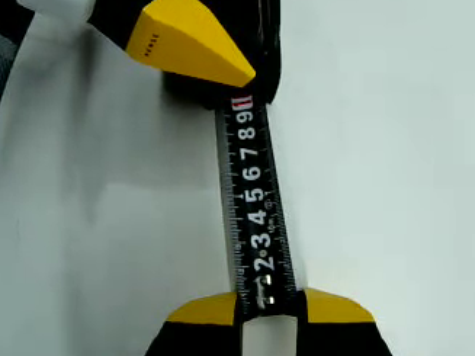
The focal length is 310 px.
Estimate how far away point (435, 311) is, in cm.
12.0
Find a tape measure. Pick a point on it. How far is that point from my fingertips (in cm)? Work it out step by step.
Where the fingertips would meet: pixel (278, 281), depth: about 12.5 cm
Tape measure: pixel (256, 227), depth: about 12.0 cm
Forward = object depth - fingertip depth = 12.0 - 12.5 = -0.5 cm
Right of the fingertips: about -0.9 cm
Down from the fingertips: about -2.7 cm
Total distance = sqrt(forward^2 + right^2 + down^2) = sqrt((-0.5)^2 + (-0.9)^2 + (-2.7)^2) = 2.9 cm
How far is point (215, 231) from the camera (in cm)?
14.0
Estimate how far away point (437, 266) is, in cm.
12.9
